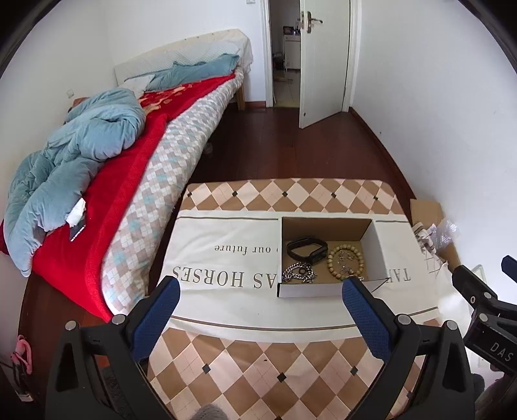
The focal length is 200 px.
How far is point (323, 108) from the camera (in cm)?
162.2
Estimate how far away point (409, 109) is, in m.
0.858
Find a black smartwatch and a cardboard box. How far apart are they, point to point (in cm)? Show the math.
Black smartwatch: at (318, 254), depth ≈ 33.5 cm
Cardboard box: at (428, 213), depth ≈ 67.2 cm
Offset in the image plane ≈ 68.0 cm
Depth offset = 67.2 - 33.5 = 33.7 cm
Total distance = √(offset in the image plane² + depth offset²) = √(68.0² + 33.7²) = 75.9 cm
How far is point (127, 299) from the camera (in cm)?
33.6
